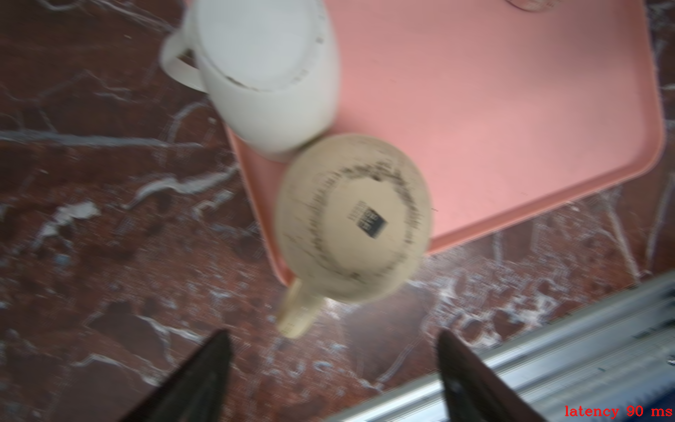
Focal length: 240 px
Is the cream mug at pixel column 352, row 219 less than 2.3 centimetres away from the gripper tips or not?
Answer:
No
